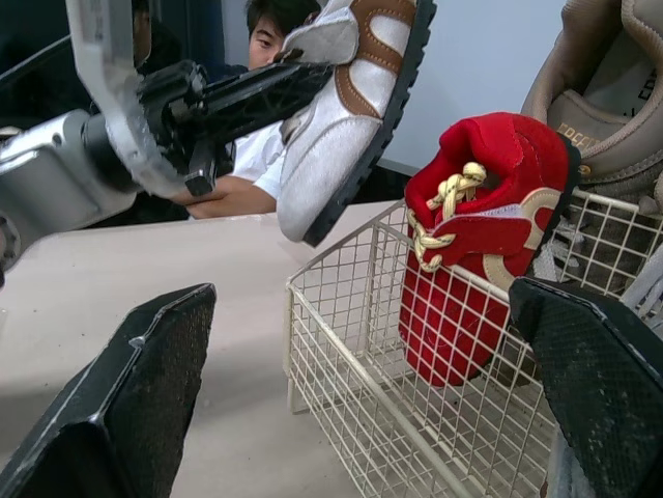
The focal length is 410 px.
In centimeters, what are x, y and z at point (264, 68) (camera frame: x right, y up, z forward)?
(-3.6, 10.0, 22.0)

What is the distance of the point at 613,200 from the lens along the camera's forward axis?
7.84 inches

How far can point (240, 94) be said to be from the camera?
215 mm

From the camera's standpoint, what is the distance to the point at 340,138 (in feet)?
0.672

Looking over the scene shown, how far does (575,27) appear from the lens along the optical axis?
20.1 centimetres

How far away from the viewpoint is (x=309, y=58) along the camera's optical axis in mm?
219

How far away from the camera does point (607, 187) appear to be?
20.3 centimetres

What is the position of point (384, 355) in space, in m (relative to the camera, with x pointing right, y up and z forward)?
(0.044, -0.083, 0.327)

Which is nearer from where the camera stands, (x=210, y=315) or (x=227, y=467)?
(x=210, y=315)

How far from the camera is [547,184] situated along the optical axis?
19.1cm

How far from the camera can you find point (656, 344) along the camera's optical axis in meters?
0.064

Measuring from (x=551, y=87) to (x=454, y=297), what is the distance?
0.133m

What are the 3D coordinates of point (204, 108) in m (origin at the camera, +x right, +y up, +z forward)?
(-0.066, 0.076, 0.213)

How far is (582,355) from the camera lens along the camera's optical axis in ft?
0.240

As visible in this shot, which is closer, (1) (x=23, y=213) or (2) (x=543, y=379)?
(2) (x=543, y=379)

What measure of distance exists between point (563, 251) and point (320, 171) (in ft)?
0.487

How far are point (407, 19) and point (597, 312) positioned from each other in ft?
0.607

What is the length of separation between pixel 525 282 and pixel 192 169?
16.7 centimetres

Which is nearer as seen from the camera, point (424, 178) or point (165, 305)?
point (165, 305)

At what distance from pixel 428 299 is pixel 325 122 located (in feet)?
0.367

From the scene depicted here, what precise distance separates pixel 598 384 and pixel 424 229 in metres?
0.157
